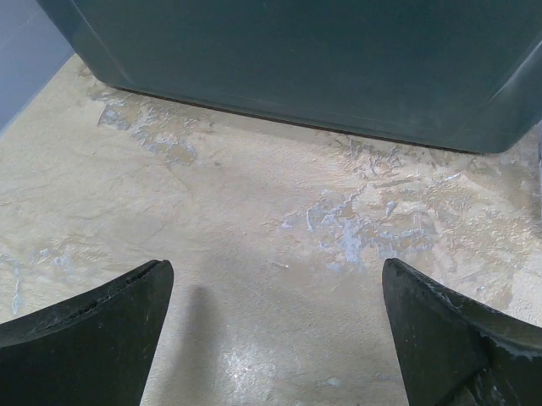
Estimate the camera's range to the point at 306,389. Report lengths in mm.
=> 158 millimetres.
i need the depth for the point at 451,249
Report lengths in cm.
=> 18 centimetres.
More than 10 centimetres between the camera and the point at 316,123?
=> Yes.
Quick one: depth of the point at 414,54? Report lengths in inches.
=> 6 inches.
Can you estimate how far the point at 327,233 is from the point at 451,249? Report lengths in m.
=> 0.06 metres.
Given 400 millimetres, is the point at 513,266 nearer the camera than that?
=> Yes.
